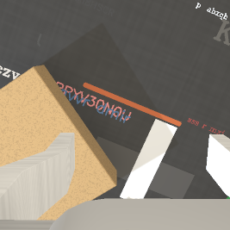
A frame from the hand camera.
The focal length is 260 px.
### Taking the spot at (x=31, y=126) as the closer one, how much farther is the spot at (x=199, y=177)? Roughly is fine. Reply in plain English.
The depth of the spot at (x=199, y=177) exceeds that of the spot at (x=31, y=126) by 5 cm.

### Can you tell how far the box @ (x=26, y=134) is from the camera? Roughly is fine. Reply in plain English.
In camera coordinates, the box @ (x=26, y=134) has a depth of 27 cm.

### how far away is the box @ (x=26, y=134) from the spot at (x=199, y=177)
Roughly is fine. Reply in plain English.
As the crow flies, the spot at (x=199, y=177) to the box @ (x=26, y=134) is 21 cm.

